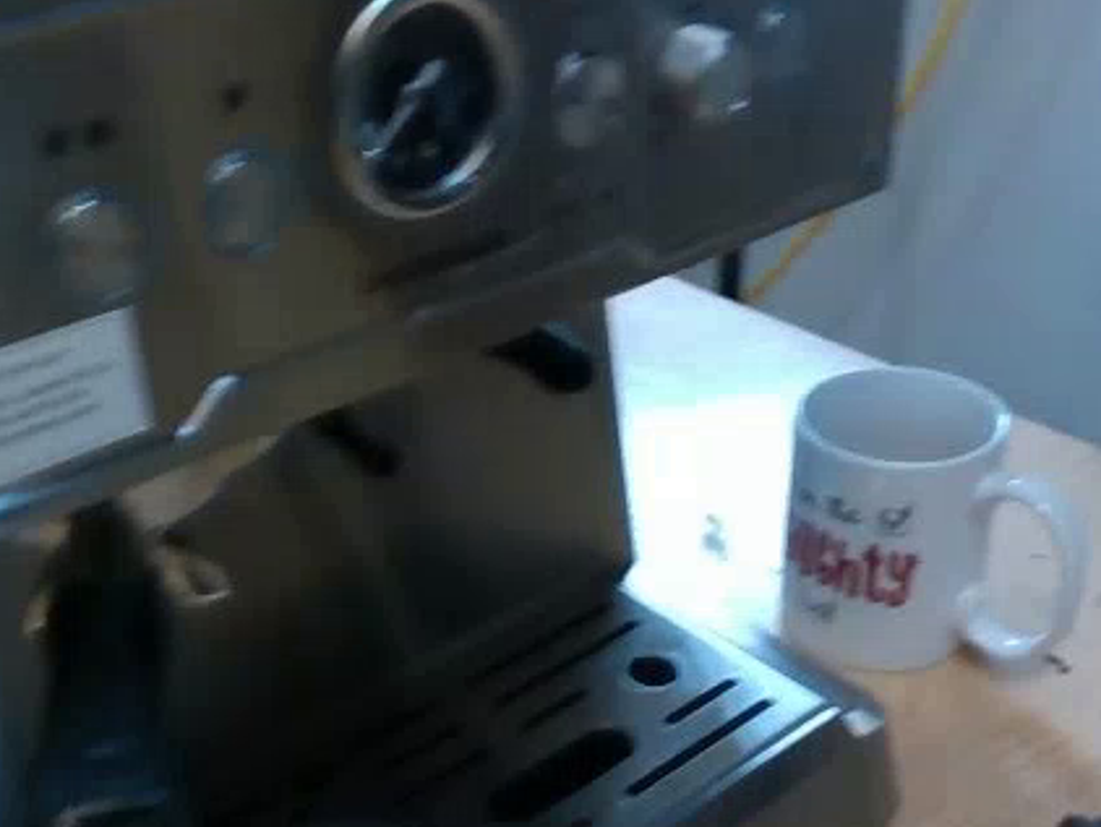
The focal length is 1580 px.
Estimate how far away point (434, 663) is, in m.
0.531
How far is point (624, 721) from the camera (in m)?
0.506
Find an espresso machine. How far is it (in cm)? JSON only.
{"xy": [210, 249], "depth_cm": 29.2}
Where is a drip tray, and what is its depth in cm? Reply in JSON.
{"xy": [614, 789], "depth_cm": 48.0}
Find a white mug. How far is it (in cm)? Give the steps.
Pixel: (864, 507)
Edge pixels: (789, 519), (1081, 519)
Size in the image = 1081 - 789 = 292 px
True size ≈ 10.7 cm
Depth = focal length · true size / size in the image = 1580 · 10.7 / 292 = 57.9 cm
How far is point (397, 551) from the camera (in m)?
0.502
